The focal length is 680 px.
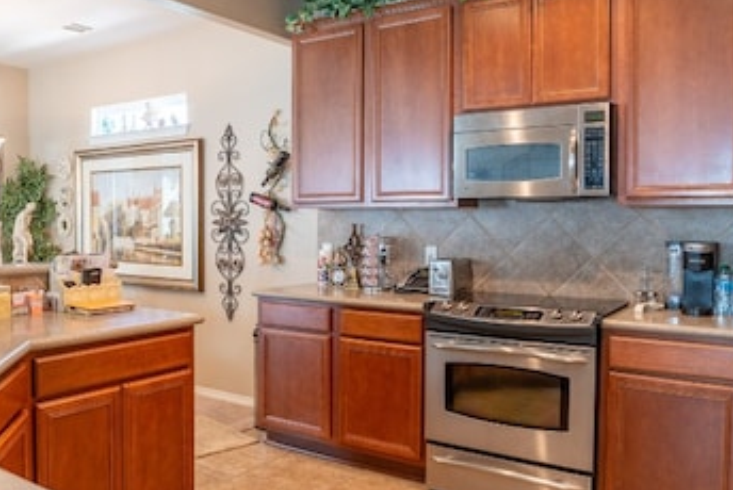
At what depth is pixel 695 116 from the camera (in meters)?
3.07

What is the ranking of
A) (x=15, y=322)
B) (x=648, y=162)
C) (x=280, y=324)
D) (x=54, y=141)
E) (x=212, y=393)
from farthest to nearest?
(x=54, y=141) > (x=212, y=393) > (x=280, y=324) > (x=648, y=162) > (x=15, y=322)

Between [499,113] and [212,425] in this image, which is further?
[212,425]

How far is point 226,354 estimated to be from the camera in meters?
4.99

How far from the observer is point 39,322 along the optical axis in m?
2.64

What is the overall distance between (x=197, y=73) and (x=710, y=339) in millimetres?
3819

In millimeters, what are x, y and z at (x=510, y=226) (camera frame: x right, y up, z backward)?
(762, 101, -3831)

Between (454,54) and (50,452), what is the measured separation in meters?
2.65

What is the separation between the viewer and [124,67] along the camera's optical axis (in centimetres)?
560

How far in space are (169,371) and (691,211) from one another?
249 cm

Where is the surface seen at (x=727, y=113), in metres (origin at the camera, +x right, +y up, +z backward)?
(1.47, 0.54, -3.01)

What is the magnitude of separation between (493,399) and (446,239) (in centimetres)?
108

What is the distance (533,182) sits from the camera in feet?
11.0

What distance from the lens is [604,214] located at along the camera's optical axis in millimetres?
3587

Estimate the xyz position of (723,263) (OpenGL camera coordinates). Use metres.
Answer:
(1.60, -0.08, -3.33)

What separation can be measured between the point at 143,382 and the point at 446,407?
4.80 feet

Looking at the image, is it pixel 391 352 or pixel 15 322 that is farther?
pixel 391 352

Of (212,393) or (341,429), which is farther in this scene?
(212,393)

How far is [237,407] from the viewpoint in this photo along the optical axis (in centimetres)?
479

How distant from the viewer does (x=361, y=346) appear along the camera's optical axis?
3.61 meters

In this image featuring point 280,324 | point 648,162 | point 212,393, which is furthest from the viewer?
point 212,393

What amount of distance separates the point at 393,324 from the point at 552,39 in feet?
5.15

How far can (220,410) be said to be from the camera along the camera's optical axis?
4718mm
